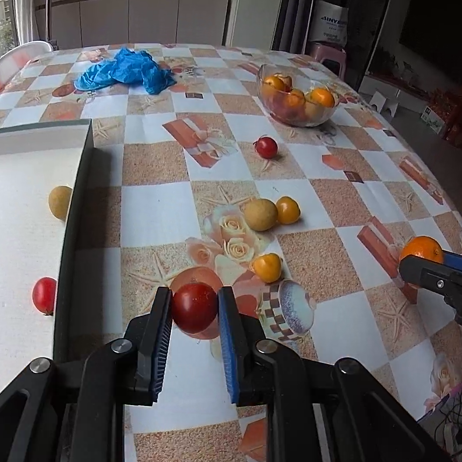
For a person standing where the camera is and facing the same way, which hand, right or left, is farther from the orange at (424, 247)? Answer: left
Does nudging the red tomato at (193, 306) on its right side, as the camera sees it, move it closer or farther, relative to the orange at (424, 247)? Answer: farther
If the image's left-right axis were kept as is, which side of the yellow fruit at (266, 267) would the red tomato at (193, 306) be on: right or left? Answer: left
